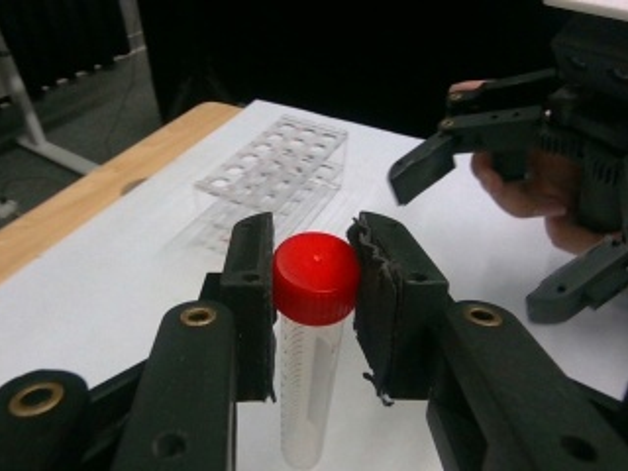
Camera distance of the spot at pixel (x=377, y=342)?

About 86 millimetres.

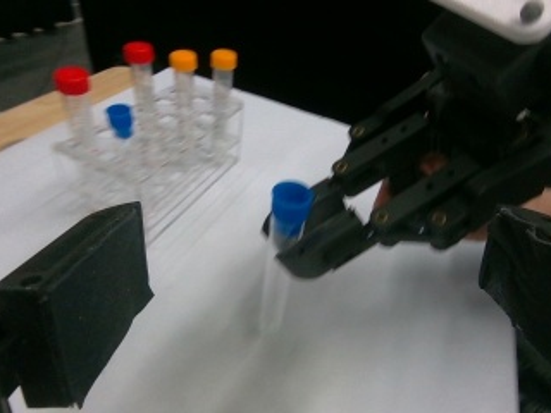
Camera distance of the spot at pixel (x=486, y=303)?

About 308 millimetres.

